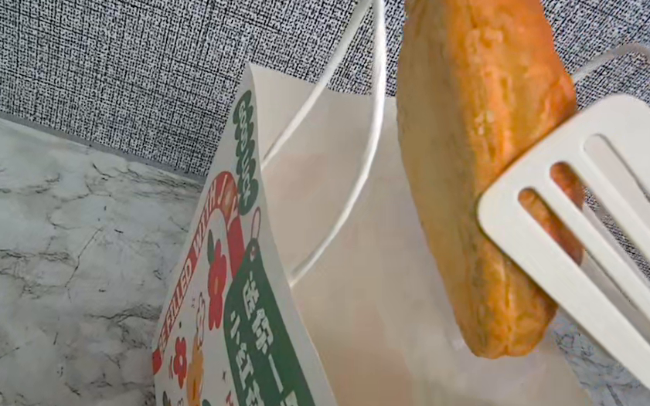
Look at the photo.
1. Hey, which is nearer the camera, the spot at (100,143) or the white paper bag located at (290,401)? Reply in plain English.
The white paper bag located at (290,401), I think.
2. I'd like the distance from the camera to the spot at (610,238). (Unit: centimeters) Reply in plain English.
16.7 centimetres.
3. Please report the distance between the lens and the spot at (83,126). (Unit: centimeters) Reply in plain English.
Approximately 58.4 centimetres.
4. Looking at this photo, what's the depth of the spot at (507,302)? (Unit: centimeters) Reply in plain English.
Estimated at 16.8 centimetres.
